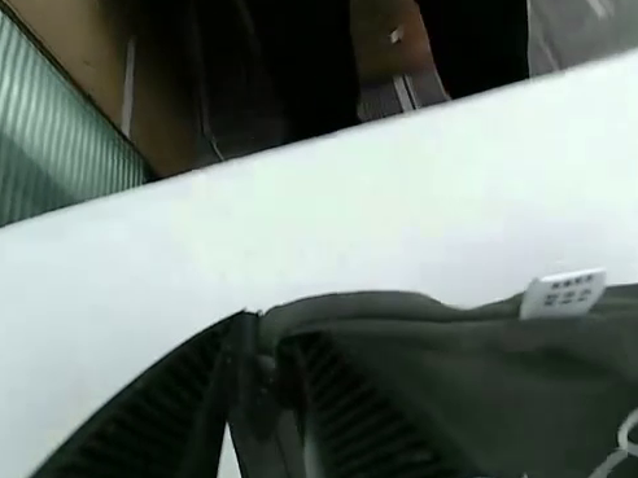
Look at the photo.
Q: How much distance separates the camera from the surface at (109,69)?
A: Close to 129.8 cm.
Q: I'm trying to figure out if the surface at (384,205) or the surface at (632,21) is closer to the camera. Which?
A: The surface at (384,205) is nearer.
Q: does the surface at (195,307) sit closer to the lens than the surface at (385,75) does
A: Yes
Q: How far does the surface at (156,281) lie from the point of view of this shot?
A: Maybe 43.4 cm.
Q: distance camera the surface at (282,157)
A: Roughly 46.2 cm.
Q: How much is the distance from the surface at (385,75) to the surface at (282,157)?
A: Roughly 115.3 cm in a straight line.
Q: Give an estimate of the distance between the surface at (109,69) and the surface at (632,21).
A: 115.7 cm or so.
